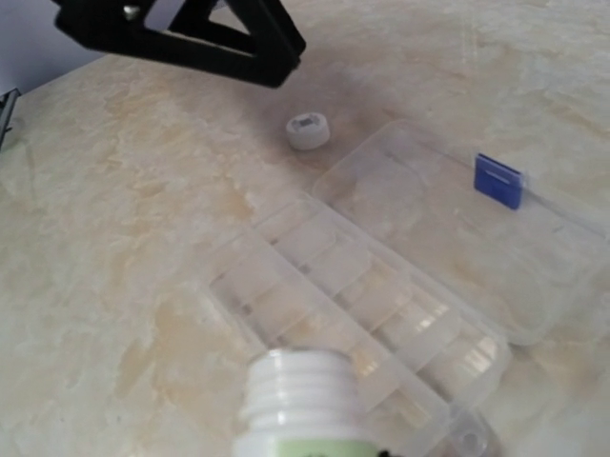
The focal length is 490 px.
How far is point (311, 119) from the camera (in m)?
0.30
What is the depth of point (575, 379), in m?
0.15
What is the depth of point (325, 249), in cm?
22.3
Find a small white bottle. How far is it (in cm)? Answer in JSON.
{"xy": [301, 411], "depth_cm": 8.4}
